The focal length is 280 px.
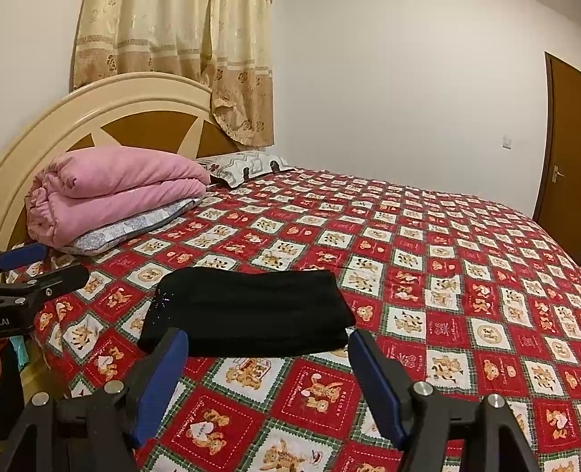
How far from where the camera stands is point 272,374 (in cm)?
31.9

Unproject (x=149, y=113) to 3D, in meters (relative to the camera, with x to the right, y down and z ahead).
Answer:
(-0.608, -0.562, 1.027)

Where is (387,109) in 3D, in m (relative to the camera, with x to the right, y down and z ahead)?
(0.836, -1.076, 2.070)

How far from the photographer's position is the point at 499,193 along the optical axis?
192.1 cm

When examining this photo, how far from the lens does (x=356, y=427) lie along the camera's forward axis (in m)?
0.250

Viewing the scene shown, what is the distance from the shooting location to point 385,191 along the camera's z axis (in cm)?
127.7

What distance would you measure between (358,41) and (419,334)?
243.6 centimetres

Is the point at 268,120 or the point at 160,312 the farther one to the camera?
the point at 268,120

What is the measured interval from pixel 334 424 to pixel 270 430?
0.240ft

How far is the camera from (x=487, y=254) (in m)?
0.668

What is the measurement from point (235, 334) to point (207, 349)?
4.5 centimetres

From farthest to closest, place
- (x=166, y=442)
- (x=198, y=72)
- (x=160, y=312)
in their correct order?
(x=198, y=72)
(x=160, y=312)
(x=166, y=442)

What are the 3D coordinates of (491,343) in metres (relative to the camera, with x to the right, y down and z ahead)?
(0.349, 0.172, 0.352)

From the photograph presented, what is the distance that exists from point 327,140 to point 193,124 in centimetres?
135.7

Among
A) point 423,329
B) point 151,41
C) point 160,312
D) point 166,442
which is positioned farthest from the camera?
point 151,41

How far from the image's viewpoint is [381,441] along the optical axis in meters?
0.231

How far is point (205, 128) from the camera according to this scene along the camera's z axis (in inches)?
54.71

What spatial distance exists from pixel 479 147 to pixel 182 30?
232.7cm

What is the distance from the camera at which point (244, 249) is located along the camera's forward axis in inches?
25.01

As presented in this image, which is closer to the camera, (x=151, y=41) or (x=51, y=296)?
(x=51, y=296)

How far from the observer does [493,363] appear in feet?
1.017

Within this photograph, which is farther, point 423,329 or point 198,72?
point 198,72

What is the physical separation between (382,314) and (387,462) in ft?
0.869
